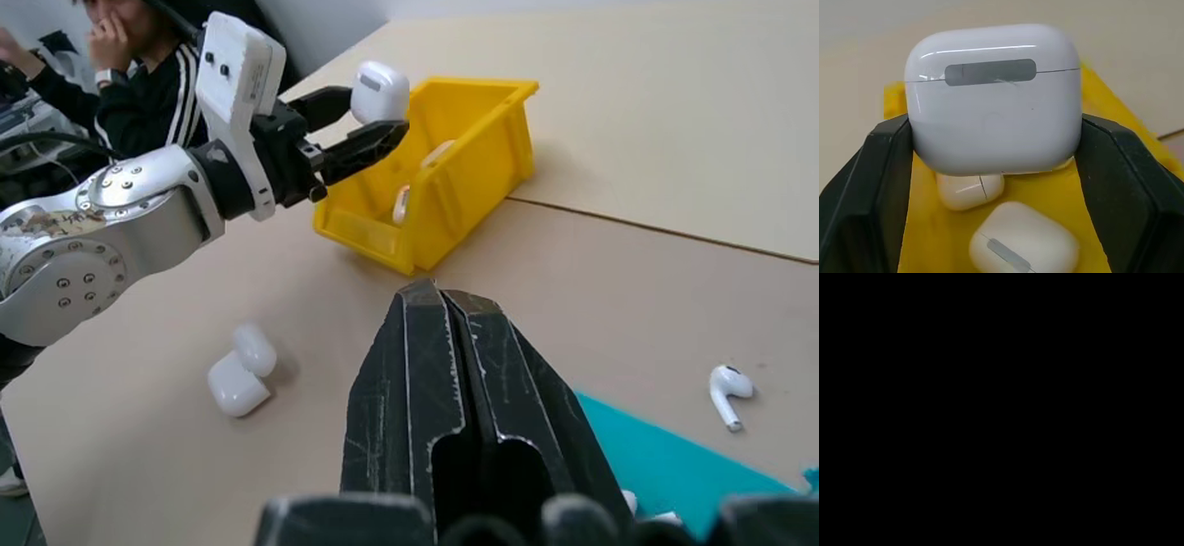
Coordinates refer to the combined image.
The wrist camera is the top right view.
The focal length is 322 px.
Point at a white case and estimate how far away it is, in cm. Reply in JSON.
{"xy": [992, 98], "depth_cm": 8.5}
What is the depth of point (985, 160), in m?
0.09
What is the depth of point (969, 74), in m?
0.09
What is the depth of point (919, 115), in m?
0.09
